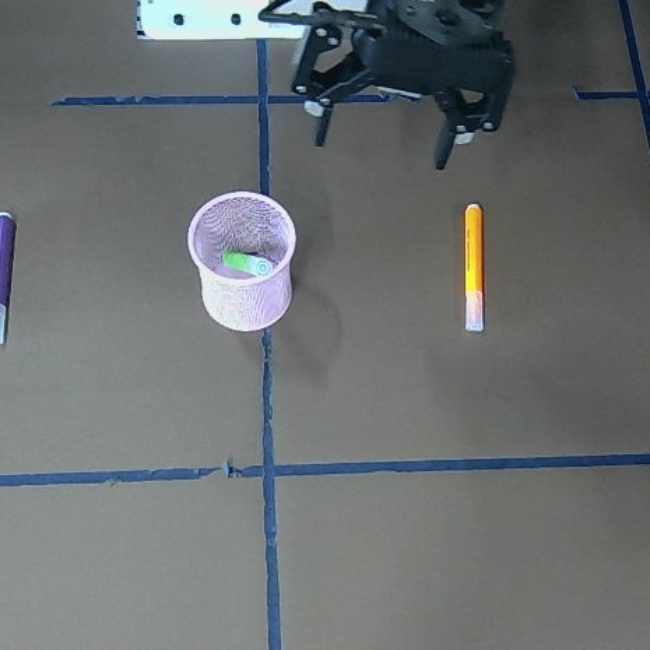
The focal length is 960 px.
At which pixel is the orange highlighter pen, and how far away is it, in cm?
(473, 220), 93.5 cm
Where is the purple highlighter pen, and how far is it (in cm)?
(2, 269), 89.2 cm
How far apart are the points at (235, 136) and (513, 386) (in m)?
0.374
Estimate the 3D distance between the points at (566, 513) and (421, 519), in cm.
12.8
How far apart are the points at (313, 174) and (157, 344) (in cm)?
23.6
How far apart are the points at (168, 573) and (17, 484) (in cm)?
15.1
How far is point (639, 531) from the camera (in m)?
0.824
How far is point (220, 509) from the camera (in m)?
0.815
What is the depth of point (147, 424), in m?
0.847
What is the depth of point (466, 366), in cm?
88.4
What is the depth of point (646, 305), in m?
0.920
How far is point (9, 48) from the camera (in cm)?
100.8
